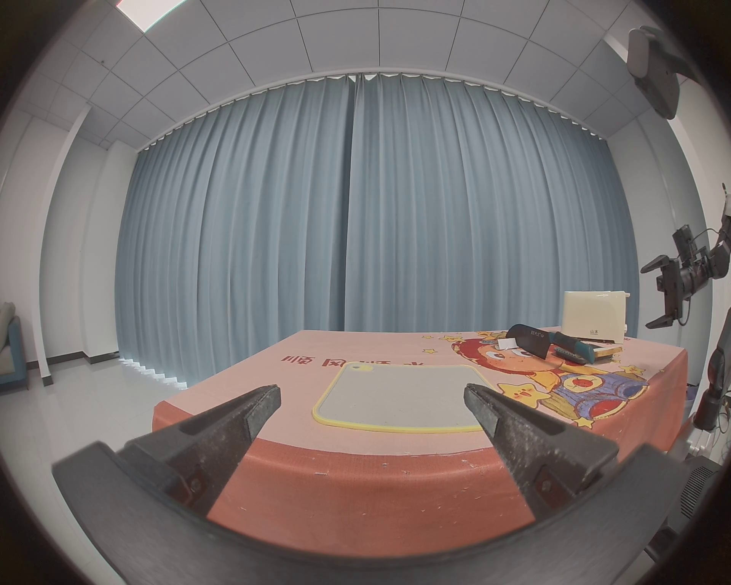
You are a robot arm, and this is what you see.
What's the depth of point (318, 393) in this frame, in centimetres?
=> Approximately 26.6 cm.
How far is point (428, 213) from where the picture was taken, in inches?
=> 46.8 in or so.
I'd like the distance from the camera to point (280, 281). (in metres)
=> 1.240 m from the camera.
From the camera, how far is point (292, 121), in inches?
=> 48.6 in, roughly.
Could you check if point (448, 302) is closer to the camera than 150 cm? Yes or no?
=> yes
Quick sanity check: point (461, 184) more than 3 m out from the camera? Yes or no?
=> no
